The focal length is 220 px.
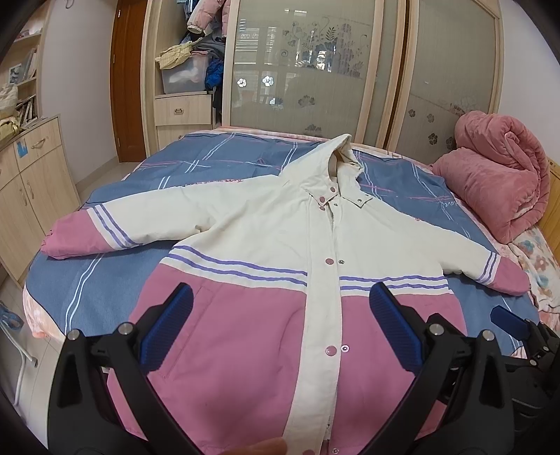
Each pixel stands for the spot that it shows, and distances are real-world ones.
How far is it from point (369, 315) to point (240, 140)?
861 millimetres

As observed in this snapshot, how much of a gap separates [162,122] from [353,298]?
1509 mm

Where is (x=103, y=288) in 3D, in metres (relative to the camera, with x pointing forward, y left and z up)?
(0.251, 0.289, -0.108)

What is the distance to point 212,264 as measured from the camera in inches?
12.77

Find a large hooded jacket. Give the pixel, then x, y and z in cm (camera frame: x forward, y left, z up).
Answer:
[266, 245], at (38.8, 2.5, -4.1)

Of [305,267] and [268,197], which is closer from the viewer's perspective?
[305,267]

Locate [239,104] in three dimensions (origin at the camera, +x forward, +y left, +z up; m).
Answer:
(1.080, 0.229, 0.675)

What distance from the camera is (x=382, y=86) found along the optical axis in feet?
3.096

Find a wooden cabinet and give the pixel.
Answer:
(28, 189)

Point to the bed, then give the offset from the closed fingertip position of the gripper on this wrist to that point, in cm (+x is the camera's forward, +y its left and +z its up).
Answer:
[116,277], offset (14.4, 27.4, -5.6)

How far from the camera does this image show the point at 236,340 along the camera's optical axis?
23.1cm

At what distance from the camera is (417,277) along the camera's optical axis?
0.338m

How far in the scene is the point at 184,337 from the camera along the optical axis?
0.717 feet

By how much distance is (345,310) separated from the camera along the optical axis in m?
0.297

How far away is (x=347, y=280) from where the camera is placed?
1.127 feet

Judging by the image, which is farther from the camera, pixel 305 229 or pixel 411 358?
pixel 305 229

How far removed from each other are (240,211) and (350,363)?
0.337 meters

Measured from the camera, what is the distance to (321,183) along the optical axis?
558 millimetres

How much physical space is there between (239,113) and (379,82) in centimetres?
83.4
